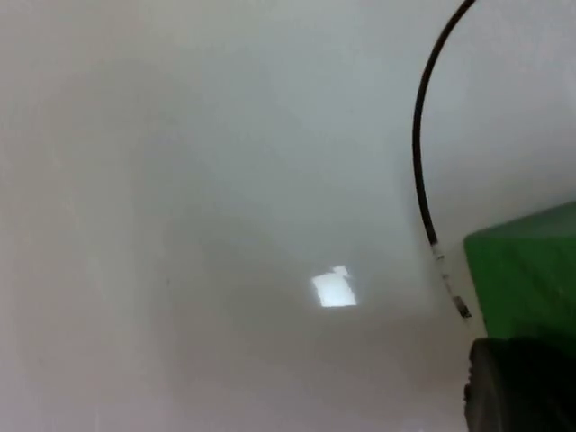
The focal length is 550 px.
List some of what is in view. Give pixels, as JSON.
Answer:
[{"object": "green cube", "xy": [526, 269]}]

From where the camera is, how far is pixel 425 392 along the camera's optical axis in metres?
0.142

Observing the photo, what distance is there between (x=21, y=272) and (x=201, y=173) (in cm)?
4.5

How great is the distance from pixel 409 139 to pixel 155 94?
0.212 ft

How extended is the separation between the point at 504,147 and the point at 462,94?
0.060ft

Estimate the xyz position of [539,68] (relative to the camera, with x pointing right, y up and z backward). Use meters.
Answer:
(0.067, 0.043, -0.151)

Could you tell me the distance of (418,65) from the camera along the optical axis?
0.473 ft

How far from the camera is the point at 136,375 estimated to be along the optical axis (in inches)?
5.03

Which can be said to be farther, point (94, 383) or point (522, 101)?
point (522, 101)

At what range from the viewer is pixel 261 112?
136mm

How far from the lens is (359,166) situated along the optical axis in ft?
0.460

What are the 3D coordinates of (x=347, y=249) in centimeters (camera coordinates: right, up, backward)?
(1.4, -0.6, -13.9)

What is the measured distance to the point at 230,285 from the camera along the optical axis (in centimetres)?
13.3

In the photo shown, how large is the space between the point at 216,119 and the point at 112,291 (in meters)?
0.047

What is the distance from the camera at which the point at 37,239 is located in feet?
0.408

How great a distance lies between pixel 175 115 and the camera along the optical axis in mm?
131
